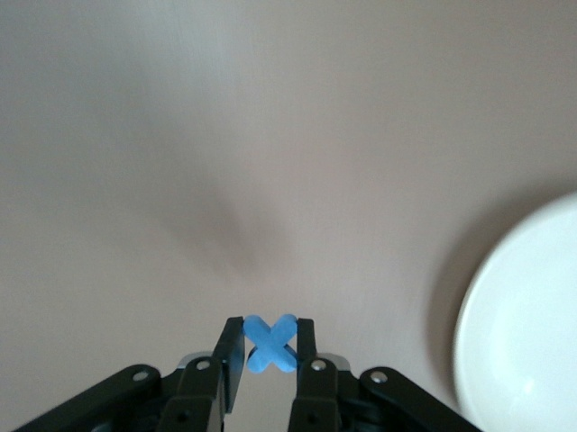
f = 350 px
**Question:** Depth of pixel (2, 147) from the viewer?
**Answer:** around 8.5 inches

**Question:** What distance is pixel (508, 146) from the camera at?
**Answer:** around 9.4 inches

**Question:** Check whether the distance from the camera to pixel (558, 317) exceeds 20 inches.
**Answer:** no

